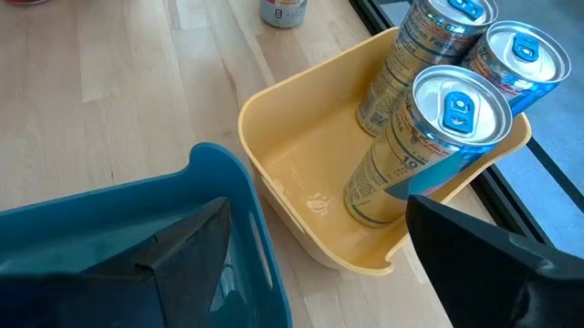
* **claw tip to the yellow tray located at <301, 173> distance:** 16.2 cm
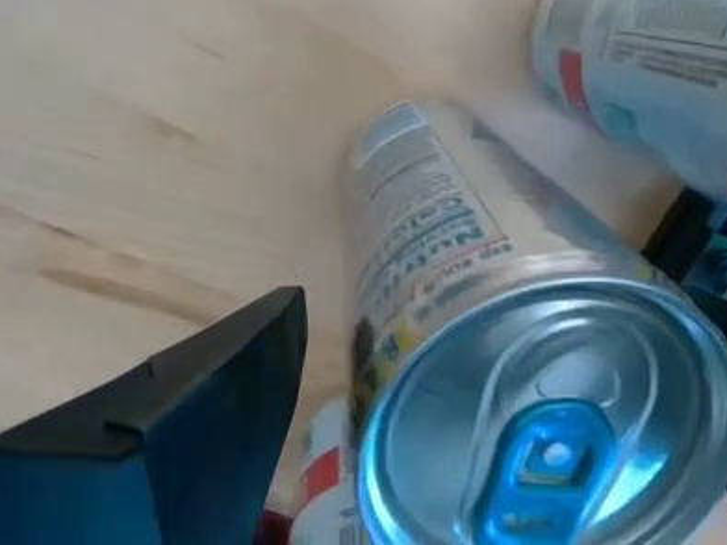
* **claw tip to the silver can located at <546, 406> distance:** 3.3 cm
